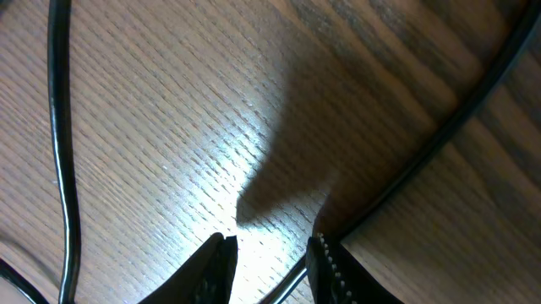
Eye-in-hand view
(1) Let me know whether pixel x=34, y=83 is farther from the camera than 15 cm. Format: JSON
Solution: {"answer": false}
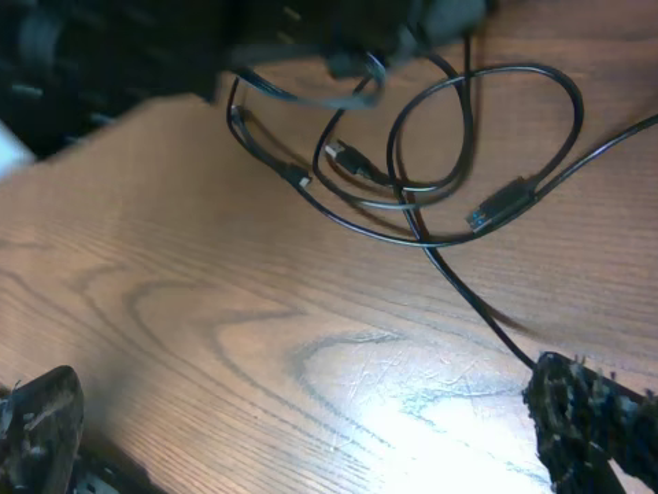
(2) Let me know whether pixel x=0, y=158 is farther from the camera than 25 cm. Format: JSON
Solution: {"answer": false}
